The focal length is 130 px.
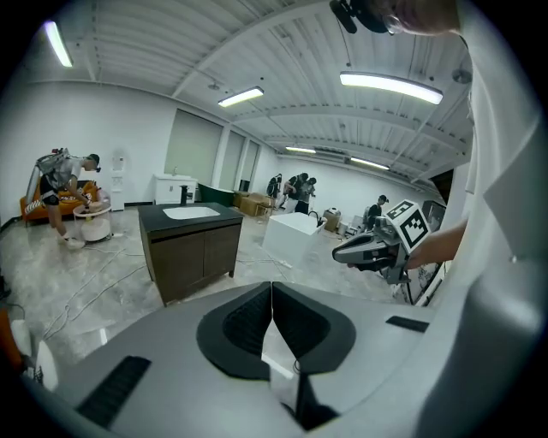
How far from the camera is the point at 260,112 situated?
260.0 cm

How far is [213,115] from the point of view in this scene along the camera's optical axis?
2.99m

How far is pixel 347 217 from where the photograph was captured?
4.61 metres

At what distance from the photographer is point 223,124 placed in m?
3.35

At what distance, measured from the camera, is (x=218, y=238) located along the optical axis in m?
1.00

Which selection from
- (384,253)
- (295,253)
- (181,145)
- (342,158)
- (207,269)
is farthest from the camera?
(342,158)

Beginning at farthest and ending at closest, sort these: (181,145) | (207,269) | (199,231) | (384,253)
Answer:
(181,145) > (207,269) > (199,231) > (384,253)

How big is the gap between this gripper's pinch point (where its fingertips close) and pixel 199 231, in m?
0.89

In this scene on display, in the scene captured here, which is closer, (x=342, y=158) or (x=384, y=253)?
(x=384, y=253)

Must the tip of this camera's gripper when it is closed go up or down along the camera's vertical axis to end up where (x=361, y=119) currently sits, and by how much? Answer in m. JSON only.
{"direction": "up", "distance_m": 1.860}

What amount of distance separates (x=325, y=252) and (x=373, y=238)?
2663mm

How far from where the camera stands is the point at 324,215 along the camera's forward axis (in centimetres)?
450.2

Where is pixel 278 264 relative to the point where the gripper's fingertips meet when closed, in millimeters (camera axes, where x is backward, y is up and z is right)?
(-1744, -606, 88)

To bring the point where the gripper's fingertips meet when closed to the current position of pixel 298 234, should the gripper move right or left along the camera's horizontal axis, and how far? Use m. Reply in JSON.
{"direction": "right", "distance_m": 0.368}

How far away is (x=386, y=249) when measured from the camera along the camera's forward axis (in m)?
0.20

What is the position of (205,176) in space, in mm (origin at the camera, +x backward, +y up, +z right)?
(-3632, 1360, -2079)

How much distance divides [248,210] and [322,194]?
3.09m

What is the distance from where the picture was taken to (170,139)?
2.40 metres

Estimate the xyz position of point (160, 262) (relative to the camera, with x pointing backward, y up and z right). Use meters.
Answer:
(-0.626, -0.257, -0.684)

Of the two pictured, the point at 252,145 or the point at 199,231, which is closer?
the point at 199,231

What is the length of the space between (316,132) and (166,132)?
4008mm

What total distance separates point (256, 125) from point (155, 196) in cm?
363.1

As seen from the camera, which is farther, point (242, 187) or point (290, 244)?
point (242, 187)

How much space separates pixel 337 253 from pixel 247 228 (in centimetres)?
267.9

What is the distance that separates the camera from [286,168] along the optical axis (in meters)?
5.67

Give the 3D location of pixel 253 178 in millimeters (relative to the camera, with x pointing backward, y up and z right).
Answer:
(-5221, 1761, -767)

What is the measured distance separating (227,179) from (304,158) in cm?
315.8
